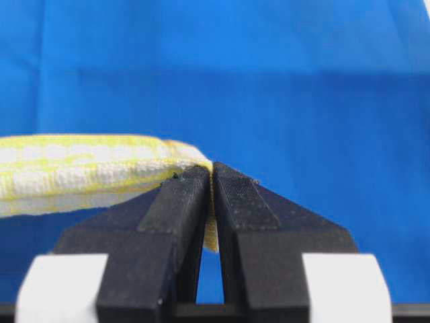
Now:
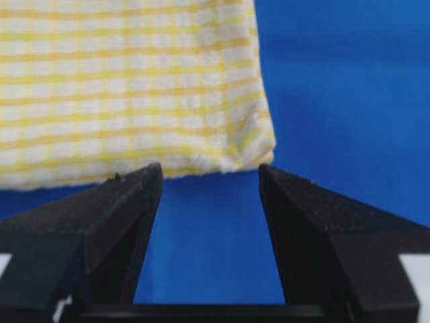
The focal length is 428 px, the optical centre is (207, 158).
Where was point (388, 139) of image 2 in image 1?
out of view
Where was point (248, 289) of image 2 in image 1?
out of view
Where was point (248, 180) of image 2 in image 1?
out of view
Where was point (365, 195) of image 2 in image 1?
out of view
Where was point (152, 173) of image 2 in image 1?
on the gripper
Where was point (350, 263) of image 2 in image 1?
on the gripper
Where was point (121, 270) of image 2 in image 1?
on the gripper
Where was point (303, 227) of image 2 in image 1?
on the gripper
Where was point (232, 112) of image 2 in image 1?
out of view
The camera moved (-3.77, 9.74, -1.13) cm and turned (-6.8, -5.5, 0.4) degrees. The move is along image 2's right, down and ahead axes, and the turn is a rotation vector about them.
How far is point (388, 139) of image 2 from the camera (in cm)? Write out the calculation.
Match in image 1: out of view, so can't triangulate
Depth by eye: about 26.4 cm
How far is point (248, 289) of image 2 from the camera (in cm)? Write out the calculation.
Match in image 1: out of view, so can't triangulate
Depth by eye: about 23.5 cm
